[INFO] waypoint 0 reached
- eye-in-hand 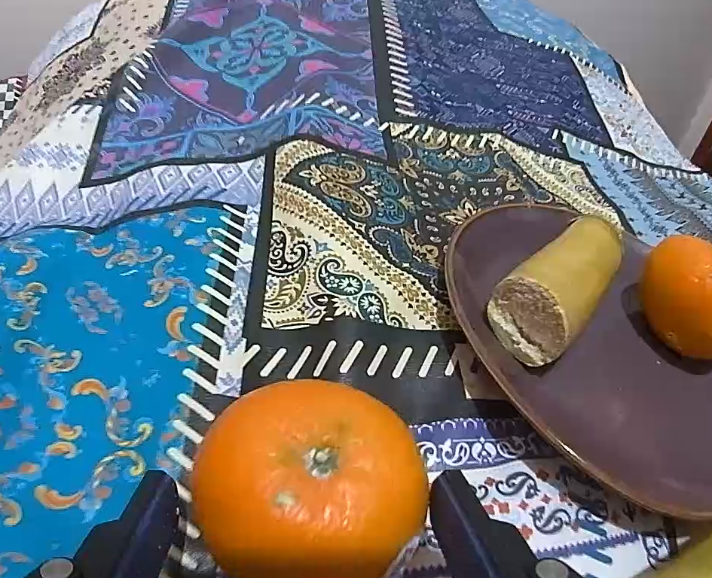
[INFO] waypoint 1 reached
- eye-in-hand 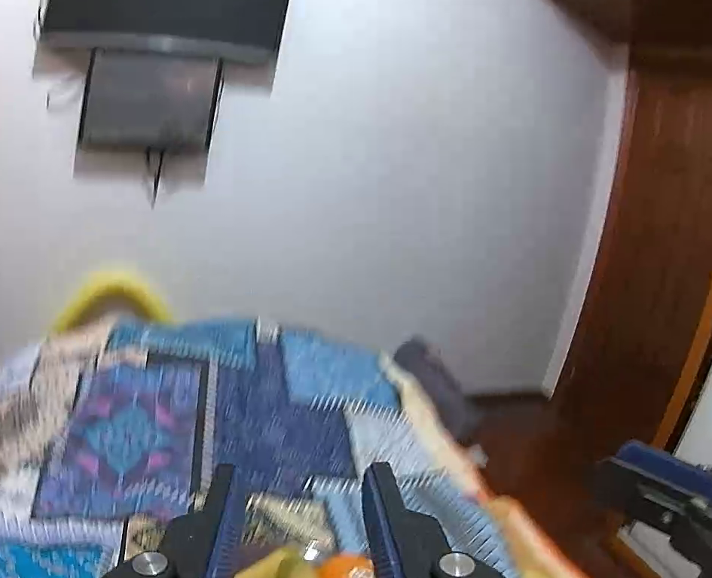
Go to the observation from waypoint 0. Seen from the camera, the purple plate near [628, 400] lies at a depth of 17.3 centimeters.
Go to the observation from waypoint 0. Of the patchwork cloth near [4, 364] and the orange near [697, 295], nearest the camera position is the patchwork cloth.
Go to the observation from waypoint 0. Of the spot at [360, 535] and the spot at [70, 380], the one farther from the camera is the spot at [70, 380].
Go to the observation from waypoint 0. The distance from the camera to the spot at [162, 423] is 13.7 centimeters.
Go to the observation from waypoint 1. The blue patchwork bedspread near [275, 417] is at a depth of 63.9 centimeters.
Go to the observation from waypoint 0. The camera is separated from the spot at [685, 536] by 13.0 centimeters.
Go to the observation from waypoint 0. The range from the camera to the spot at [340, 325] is 17.6 centimeters.
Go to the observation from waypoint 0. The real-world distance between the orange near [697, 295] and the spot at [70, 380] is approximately 26.9 centimeters.
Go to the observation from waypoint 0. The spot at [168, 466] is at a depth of 12.6 centimeters.
